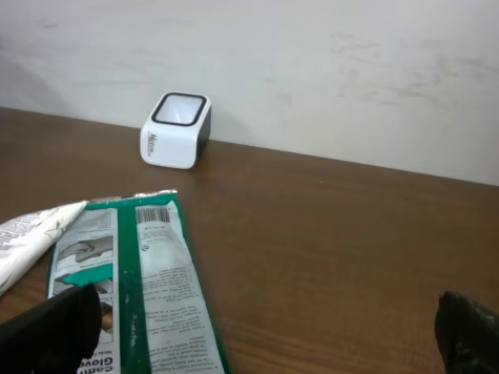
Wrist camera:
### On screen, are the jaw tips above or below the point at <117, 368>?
Above.

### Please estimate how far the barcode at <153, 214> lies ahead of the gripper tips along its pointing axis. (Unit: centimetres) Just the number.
27.7

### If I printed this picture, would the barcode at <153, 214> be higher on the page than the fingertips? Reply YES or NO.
YES.

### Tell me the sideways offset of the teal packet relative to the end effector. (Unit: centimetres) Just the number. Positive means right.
-14.1

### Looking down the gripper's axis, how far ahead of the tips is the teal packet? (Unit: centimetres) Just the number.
21.2

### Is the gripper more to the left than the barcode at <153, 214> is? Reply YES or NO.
NO.

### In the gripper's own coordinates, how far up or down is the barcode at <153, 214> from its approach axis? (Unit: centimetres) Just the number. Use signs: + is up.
-12.8

